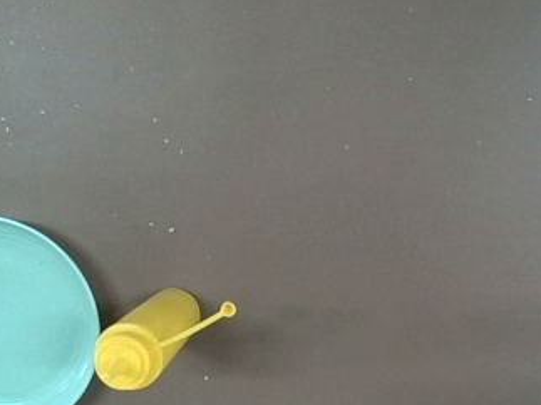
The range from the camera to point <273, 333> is 57 centimeters.
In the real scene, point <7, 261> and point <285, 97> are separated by 28 centimeters, point to point.
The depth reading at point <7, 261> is 58 centimeters.
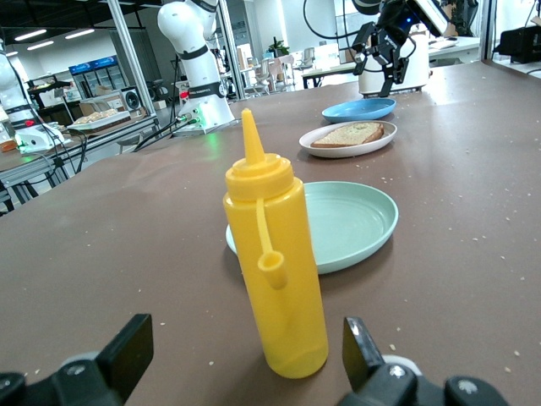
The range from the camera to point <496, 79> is 101 centimeters.
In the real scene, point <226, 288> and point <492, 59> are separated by 161 centimeters, point to point.
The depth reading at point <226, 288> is 33 centimeters.
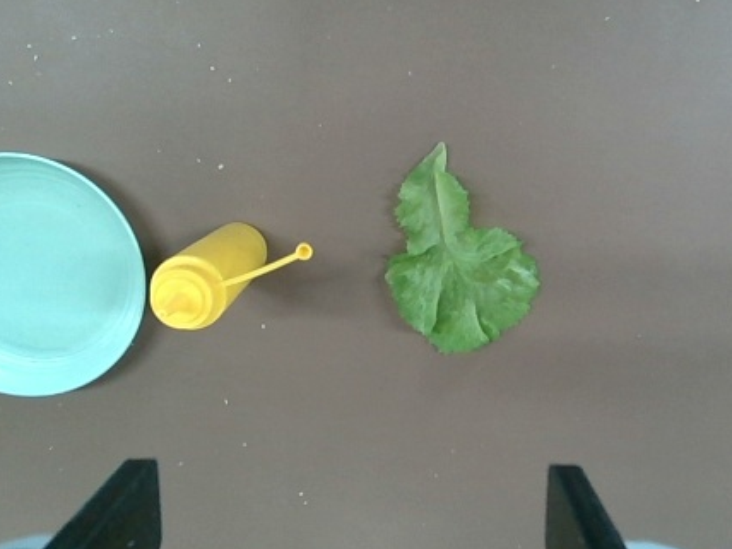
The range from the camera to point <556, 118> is 52 centimeters.
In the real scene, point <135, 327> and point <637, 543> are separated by 48 centimeters, point to point.
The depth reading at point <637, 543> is 60 centimeters.
